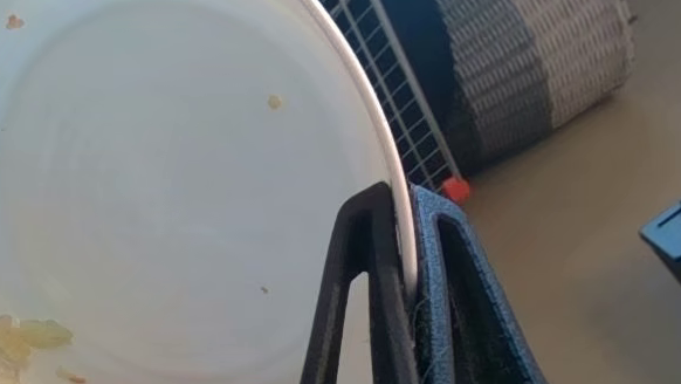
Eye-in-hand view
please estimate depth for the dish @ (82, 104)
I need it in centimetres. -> Maybe 15.3 centimetres.
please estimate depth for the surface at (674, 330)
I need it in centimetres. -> Maybe 86.4 centimetres.
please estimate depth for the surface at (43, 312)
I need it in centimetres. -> Maybe 16.5 centimetres.
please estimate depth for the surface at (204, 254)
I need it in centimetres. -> Maybe 15.9 centimetres.
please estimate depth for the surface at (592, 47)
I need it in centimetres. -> Maybe 107.4 centimetres.
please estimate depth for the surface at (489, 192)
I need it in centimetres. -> Maybe 119.2 centimetres.
